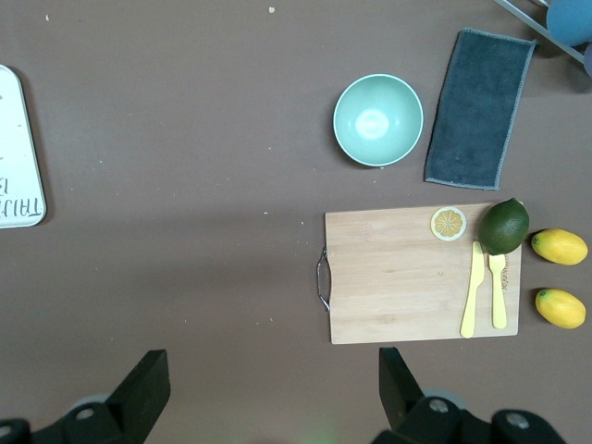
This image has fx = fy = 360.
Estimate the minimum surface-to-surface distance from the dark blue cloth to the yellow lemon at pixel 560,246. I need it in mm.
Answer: 96 millimetres
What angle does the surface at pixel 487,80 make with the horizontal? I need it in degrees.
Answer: 1 degree
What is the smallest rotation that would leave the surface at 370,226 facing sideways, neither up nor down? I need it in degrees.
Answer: 89 degrees
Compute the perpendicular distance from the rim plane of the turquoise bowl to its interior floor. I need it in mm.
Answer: 34 millimetres
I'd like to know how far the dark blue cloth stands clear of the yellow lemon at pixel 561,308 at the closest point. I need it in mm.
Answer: 185 millimetres
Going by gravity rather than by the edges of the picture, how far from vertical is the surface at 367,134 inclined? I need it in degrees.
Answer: 86 degrees
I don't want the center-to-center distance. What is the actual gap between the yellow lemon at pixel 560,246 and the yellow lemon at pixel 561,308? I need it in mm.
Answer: 46 millimetres
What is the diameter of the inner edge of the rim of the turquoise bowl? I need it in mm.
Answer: 125 millimetres
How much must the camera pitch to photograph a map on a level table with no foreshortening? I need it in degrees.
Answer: 9 degrees
